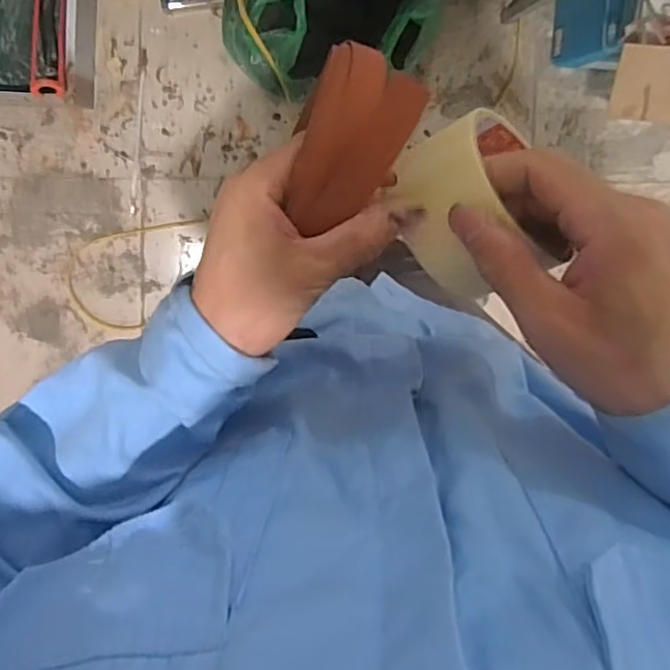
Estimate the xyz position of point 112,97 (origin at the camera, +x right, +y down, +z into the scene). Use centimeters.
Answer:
(-45.6, -48.5, 120.7)

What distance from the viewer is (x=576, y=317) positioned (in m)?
0.280

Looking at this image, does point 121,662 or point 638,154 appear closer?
point 121,662

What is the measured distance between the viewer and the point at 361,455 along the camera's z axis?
1.082ft

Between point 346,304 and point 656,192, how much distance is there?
1094mm

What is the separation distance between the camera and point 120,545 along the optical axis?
0.281 metres

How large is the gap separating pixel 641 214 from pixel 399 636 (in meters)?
0.177

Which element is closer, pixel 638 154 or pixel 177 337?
pixel 177 337

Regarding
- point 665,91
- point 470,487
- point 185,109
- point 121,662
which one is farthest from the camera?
point 185,109

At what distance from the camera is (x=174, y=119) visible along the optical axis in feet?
4.061

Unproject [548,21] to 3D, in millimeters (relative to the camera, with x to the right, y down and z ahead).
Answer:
(416, -622, 1257)

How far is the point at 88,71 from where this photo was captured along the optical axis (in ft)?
3.899

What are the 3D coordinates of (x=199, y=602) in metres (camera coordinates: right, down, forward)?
(-0.051, 0.093, 0.247)

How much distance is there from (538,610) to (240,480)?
0.133 metres

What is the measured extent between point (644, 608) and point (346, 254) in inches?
6.46

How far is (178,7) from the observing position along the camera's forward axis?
1180 millimetres

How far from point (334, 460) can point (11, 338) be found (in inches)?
47.51

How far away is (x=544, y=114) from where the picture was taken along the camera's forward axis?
1327 mm

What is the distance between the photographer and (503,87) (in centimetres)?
129.7

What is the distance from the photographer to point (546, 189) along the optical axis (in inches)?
11.21

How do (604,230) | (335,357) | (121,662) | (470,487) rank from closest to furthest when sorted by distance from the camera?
(121,662), (604,230), (470,487), (335,357)

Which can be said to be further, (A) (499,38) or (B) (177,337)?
(A) (499,38)

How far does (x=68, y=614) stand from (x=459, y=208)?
0.234 m
